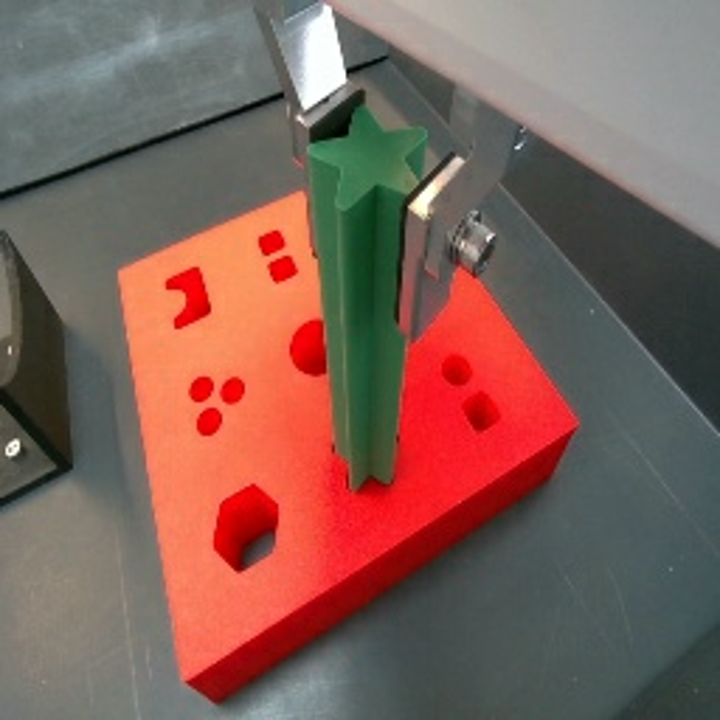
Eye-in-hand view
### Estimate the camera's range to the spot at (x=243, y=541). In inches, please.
Roughly 10.4 in.

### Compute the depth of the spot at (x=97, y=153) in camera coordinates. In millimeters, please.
476 mm, roughly.

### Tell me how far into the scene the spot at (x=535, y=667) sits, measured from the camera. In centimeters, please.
I'd estimate 23.5 cm.

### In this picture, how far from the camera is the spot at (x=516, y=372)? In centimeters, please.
Depth: 26.6 cm.

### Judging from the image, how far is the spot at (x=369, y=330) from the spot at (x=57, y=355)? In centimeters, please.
Roughly 29.5 cm in a straight line.

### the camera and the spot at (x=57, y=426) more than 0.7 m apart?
No

